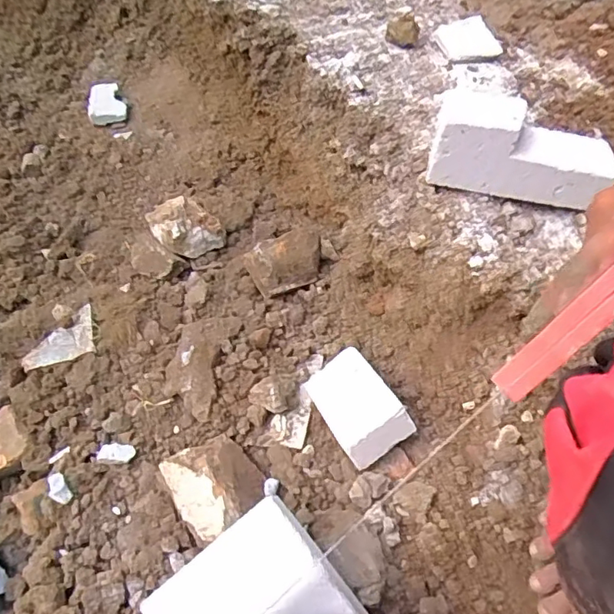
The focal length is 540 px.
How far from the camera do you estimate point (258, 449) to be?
58.5 cm

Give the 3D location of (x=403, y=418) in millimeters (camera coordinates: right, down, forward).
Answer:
(95, 110, 538)

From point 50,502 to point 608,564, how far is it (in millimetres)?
549

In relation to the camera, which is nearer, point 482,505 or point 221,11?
point 482,505

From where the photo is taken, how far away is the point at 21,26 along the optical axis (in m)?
1.175

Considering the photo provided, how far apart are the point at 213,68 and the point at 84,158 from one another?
0.978 feet

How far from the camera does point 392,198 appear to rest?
661 millimetres

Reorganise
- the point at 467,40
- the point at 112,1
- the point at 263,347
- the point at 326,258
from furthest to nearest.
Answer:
the point at 112,1
the point at 467,40
the point at 326,258
the point at 263,347

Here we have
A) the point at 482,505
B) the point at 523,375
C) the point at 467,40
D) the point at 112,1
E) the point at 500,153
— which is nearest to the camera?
the point at 523,375

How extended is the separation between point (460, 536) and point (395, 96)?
0.561 metres

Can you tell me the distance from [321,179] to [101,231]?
0.359 m

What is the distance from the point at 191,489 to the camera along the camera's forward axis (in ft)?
1.652

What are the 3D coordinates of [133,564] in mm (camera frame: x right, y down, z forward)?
(-162, 240, 502)

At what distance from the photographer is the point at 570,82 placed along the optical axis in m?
0.757

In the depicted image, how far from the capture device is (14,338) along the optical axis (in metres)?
0.709

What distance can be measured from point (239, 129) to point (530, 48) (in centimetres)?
47.9

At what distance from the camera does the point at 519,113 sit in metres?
0.589

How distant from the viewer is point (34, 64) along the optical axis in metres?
1.163

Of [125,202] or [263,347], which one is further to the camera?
[125,202]

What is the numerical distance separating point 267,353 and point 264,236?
0.651ft

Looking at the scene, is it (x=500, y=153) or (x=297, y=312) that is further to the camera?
(x=297, y=312)

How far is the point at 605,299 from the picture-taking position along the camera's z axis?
0.977 ft

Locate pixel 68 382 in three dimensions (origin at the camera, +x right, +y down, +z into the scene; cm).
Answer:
(-28.3, 8.9, 63.9)
